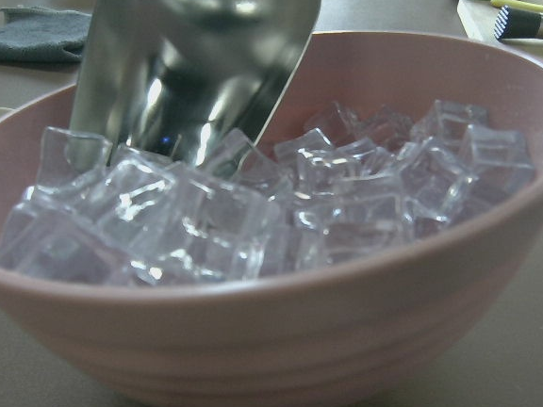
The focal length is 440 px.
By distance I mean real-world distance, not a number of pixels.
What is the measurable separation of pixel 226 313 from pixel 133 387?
0.159 ft

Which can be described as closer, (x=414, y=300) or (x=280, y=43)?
(x=414, y=300)

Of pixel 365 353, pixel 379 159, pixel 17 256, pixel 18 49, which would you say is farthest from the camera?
pixel 18 49

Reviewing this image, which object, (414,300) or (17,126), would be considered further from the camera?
(17,126)

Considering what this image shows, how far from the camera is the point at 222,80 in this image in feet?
0.596

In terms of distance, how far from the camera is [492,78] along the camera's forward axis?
6.51 inches

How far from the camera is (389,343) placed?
0.101m

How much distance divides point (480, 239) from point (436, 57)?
4.80 inches

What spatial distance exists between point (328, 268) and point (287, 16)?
13.3 cm

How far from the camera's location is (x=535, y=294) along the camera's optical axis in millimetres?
218

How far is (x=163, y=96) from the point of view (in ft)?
0.591

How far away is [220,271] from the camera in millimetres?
129

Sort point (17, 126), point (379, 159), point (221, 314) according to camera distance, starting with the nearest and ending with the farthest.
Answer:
point (221, 314)
point (17, 126)
point (379, 159)

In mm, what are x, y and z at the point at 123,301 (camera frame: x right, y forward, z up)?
(-26, 78, -17)

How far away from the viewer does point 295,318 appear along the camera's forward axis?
85 mm

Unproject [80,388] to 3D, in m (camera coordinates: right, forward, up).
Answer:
(-0.078, 0.178, -0.076)

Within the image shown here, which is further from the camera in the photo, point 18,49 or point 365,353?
point 18,49

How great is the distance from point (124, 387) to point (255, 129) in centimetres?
11.5

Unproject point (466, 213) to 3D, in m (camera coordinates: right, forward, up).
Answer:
(0.060, 0.134, -0.003)

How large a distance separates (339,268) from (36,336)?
0.081 m

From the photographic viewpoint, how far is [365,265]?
79mm

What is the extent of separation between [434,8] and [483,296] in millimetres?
592

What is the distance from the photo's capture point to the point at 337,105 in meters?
0.214
